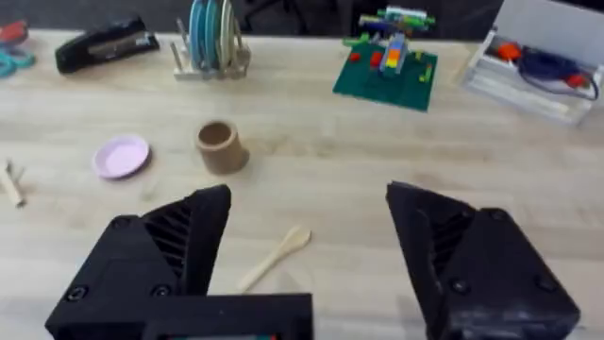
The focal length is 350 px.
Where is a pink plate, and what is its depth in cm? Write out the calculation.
Pixel: (122, 156)
Edges: (98, 174), (144, 140)
Span in pixels = sqrt((144 - 98)^2 + (174 - 140)^2) = 57 px
Physical span ≈ 7.8 cm
Depth = focal length * physical span / span in pixels = 350 * 7.8 / 57 = 47.9 cm
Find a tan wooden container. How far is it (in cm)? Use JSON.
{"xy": [219, 146], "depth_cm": 45.0}
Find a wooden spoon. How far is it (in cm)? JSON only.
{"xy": [274, 257], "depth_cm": 41.3}
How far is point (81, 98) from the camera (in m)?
0.599
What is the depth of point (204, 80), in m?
0.624
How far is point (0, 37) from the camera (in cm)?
66.7
